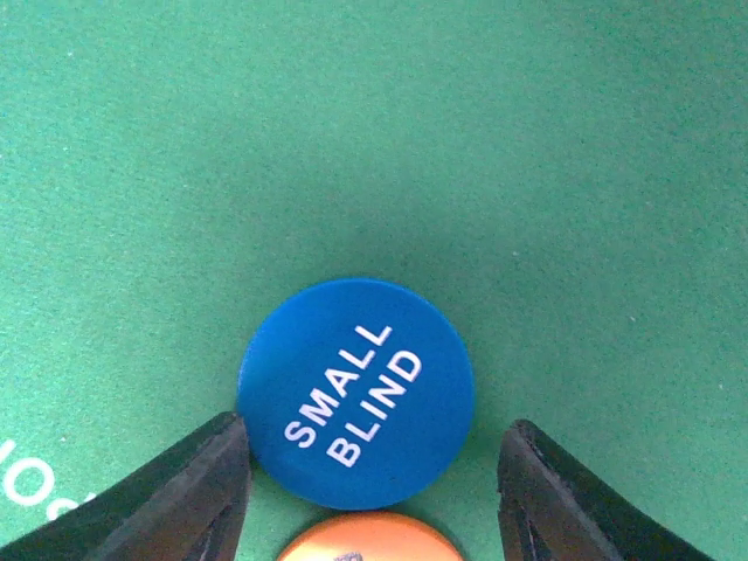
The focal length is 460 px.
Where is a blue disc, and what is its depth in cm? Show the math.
Position in the image: (357, 402)
Opposite edges: (247, 428), (467, 359)
Span in the image = sqrt((467 - 247)^2 + (428 - 359)^2) = 231 px
Real span: about 4.6 cm
Distance = focal length * real span / span in the image = 460 * 4.6 / 231 = 9.2 cm
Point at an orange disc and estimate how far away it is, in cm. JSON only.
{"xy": [362, 537], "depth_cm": 9.4}
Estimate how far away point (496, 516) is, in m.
0.101
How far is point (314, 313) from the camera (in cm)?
8.8
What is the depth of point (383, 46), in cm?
8.8
